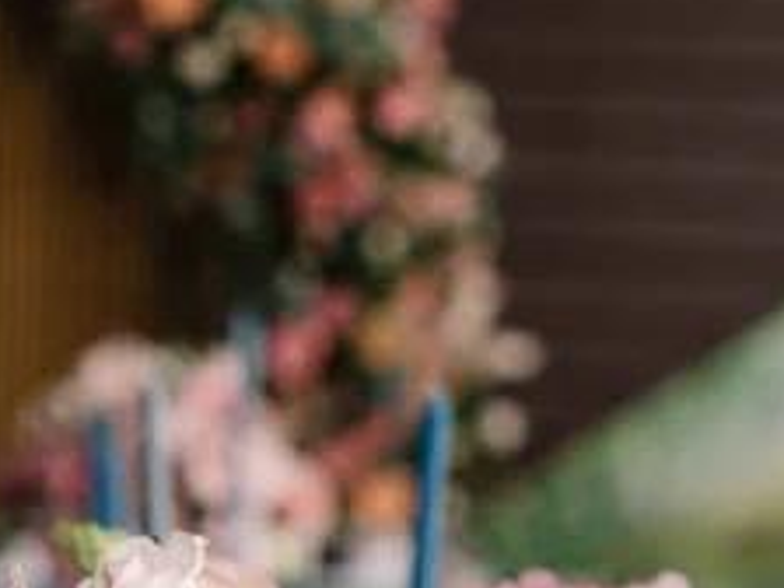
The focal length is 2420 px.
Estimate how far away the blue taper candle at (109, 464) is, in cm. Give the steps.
Endpoints: (104, 412), (108, 529)
Real size ≈ 7.8 cm
Size in the image = √((108 − 104)² + (529 − 412)²) = 117 px
Distance from the camera = focal length × real size / size in the image = 2420 × 7.8 / 117 = 161.3 cm
